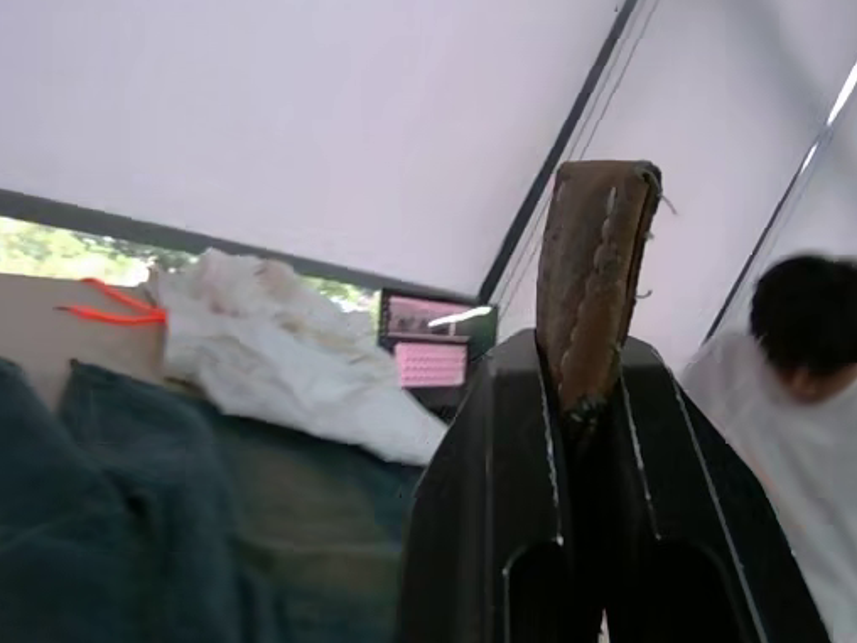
Tell me the actual length of the braided belt.
2.7 centimeters
Give the depth of the braided belt relative to the camera.
7.2 centimeters
